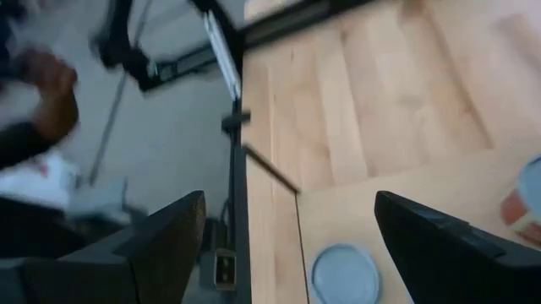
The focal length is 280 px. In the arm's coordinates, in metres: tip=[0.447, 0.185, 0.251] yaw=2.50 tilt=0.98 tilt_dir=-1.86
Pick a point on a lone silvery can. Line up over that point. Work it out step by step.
Lone silvery can: at (526, 201)
Where the gripper would land: (369, 264)
Offset right in the image ≈ 0.119 m
Offset up in the image ≈ 0.031 m
Image right, in the arm's axes = (cos(yaw), sin(yaw)) = (cos(2.50), sin(2.50)) = (-0.801, 0.598)
Image up, in the arm's axes = (-sin(yaw), cos(yaw)) = (-0.598, -0.801)
Move = offset right · image right + offset up · image up = 0.119 · (-0.801, 0.598) + 0.031 · (-0.598, -0.801) = (-0.114, 0.046) m
Target = tip + move = (0.447, 0.185) + (-0.114, 0.046) = (0.333, 0.231) m
Length of the move = √((-0.114)² + 0.046²) = 0.123 m
Lined up to begin with (within 0.02 m)? 0.123 ≥ 0.02, so no
